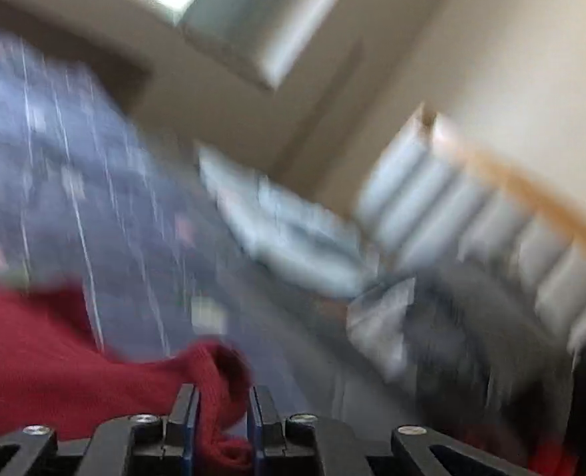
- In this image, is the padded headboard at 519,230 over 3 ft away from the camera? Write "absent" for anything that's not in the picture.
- yes
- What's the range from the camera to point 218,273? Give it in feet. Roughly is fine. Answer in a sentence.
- It's about 2 ft away.
